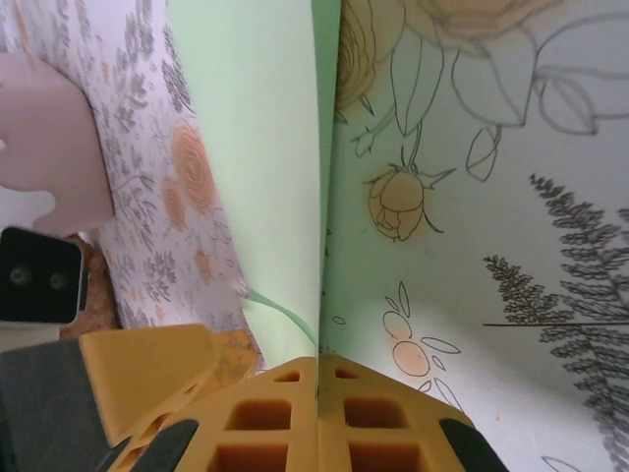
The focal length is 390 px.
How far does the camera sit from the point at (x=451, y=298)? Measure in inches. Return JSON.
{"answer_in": 3.6}

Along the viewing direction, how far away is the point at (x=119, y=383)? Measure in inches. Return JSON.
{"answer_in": 4.5}

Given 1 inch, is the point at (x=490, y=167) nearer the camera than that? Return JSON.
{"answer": false}

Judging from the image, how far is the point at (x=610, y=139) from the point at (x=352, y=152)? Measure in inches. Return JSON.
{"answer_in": 2.2}

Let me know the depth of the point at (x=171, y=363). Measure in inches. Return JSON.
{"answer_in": 4.8}

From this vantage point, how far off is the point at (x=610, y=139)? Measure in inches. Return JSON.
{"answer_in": 2.3}

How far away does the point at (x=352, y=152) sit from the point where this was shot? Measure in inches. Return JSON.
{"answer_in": 4.0}

